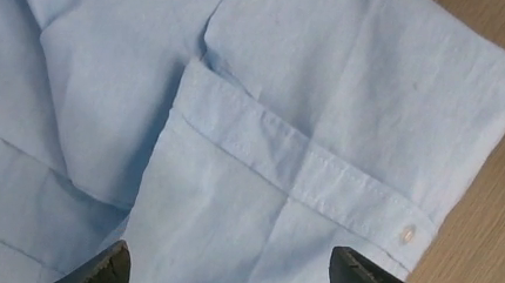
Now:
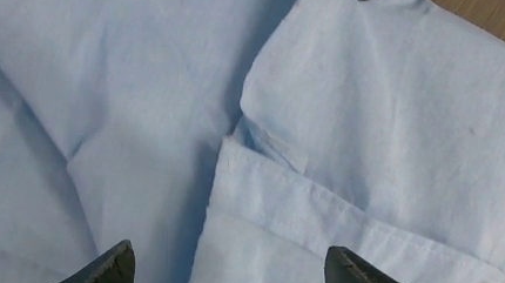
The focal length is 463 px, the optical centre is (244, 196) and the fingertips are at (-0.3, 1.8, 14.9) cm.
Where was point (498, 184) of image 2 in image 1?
[435, 137]
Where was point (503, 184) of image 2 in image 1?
[439, 138]
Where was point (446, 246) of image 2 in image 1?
[382, 183]
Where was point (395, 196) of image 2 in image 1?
[339, 134]
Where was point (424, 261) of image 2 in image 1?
[359, 194]
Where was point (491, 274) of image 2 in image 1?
[421, 219]
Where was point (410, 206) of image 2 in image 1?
[354, 146]
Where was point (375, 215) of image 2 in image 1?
[317, 142]
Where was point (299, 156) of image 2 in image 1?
[254, 84]
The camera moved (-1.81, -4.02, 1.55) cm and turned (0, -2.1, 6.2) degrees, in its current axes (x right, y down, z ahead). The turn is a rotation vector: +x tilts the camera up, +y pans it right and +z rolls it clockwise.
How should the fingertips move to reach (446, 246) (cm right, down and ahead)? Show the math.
Same point in image 1: (382, 183)
Lens distortion: small
Without the rotation = (382, 183) rotated by (0, 2.1, -6.2) degrees = (398, 167)
Shift in y = 167 - 246 = -79 px
Pixels from centre = 167 - 196 = -29 px
Depth = (focal length * move down - pixels from centre * move ahead) / shift = (463 * (-4.02) - (-29) * 1.55) / (-79) = (-1861.26 - (-44.95)) / (-79) = -1816.31 / (-79) = 23.0 cm
Right of the camera: about 10.2 cm
Down from the camera: about 2.5 cm
From the fingertips = (right, down, depth) - fingertips = (10.2, 2.5, 23.0) - (-0.3, 1.8, 14.9) = (10.5, 0.7, 8.1) cm
If I closed now, would that point be between the fingertips? no
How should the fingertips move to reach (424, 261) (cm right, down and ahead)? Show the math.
Same point in image 1: (359, 194)
Lens distortion: small
Without the rotation = (359, 194) rotated by (0, 2.1, -6.2) degrees = (376, 181)
Shift in y = 181 - 261 = -80 px
Pixels from centre = 181 - 196 = -15 px
Depth = (focal length * move down - pixels from centre * move ahead) / shift = (463 * (-4.02) - (-15) * 1.55) / (-80) = (-1861.26 - (-23.25)) / (-80) = -1838.01 / (-80) = 23.0 cm
Right of the camera = (x - centre x) * depth / focal length = (424 - 244) * 23.0 / 463 = 8.9 cm
Down from the camera = (y - centre y) * depth / focal length = (261 - 196) * 23.0 / 463 = 3.2 cm
From the fingertips = (right, down, depth) - fingertips = (8.9, 3.2, 23.0) - (-0.3, 1.8, 14.9) = (9.2, 1.4, 8.1) cm
If I closed now, would that point be between the fingertips? no
